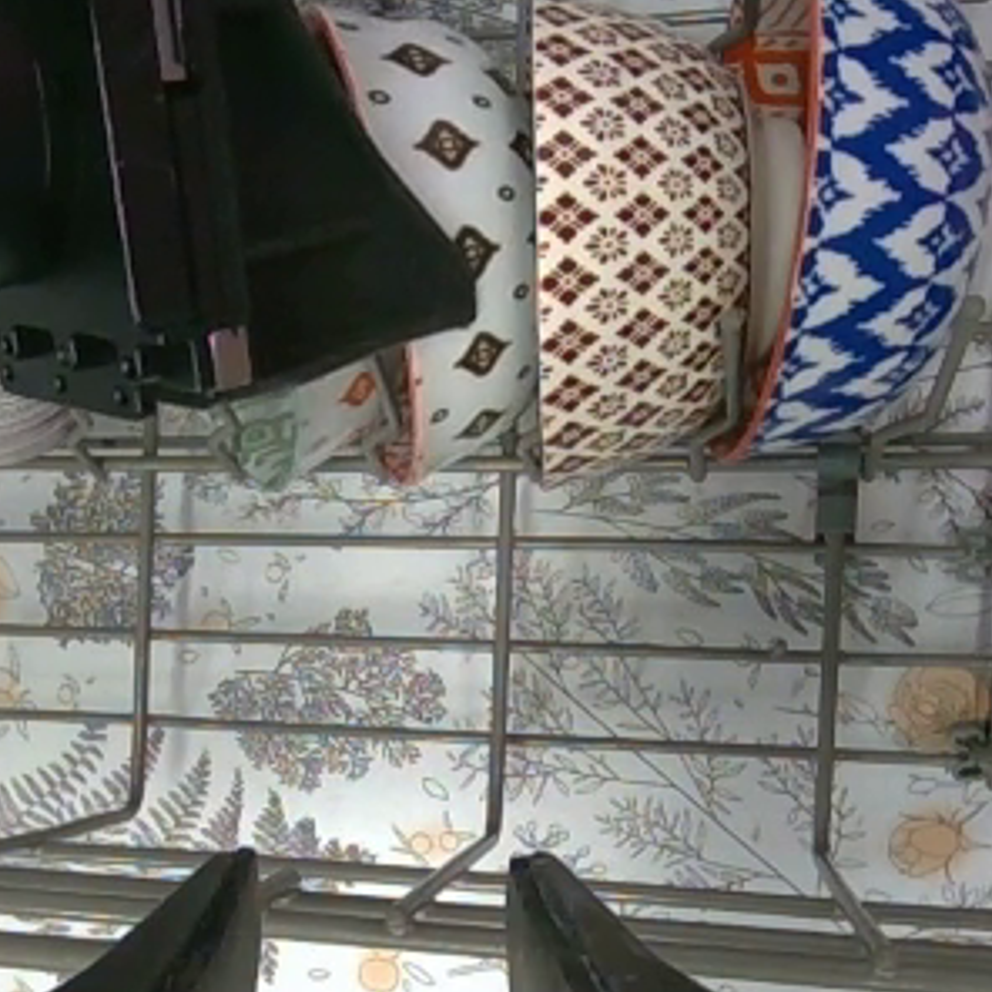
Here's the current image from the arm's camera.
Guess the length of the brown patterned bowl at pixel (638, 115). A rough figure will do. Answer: 92 mm
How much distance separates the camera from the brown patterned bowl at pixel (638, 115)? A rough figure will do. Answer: 268 mm
